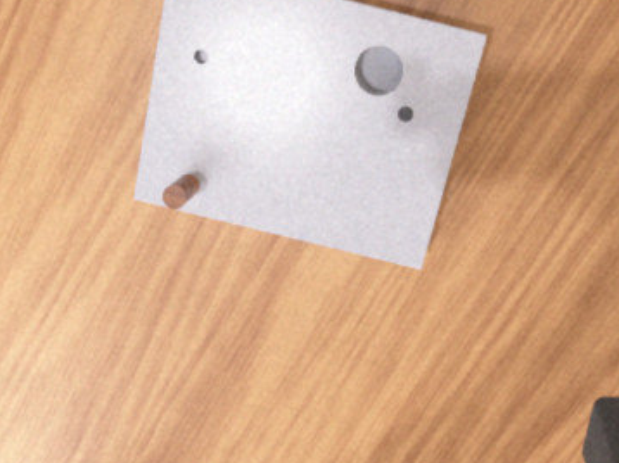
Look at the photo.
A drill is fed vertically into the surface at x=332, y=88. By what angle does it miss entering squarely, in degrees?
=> 0 degrees
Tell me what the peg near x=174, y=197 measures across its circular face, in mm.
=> 13 millimetres
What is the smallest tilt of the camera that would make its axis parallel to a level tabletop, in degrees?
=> 74 degrees
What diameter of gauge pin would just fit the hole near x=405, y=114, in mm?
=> 9 millimetres
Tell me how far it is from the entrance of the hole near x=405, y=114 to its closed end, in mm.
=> 11 millimetres
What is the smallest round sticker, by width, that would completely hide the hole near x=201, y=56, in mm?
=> 8 millimetres
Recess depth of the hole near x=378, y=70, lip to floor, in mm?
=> 20 millimetres
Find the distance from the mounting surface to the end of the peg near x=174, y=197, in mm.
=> 34 millimetres
